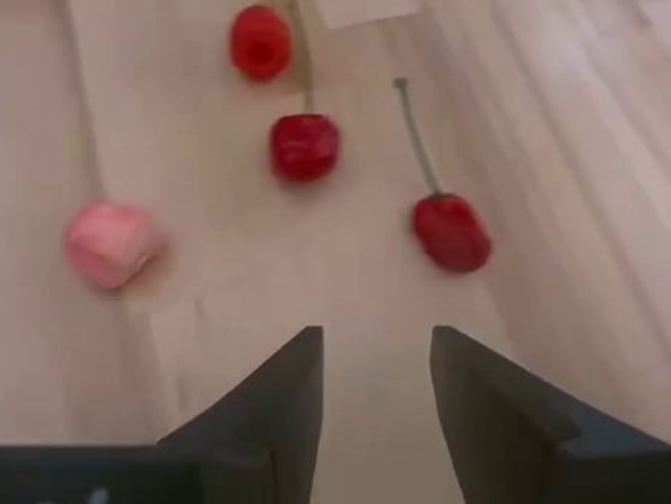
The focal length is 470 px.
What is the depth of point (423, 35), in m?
0.19
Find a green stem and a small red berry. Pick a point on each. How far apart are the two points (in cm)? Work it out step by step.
Green stem: at (398, 81), depth ≈ 18.1 cm
Small red berry: at (260, 46), depth ≈ 16.2 cm
Gap across the image ≈ 5.0 cm
Depth gap = 18.1 − 16.2 = 1.9 cm
Distance = √(gap across the image² + depth gap²) = √(5.0² + 1.9²) = 5.3 cm
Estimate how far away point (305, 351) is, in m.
0.09
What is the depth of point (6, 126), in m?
0.16
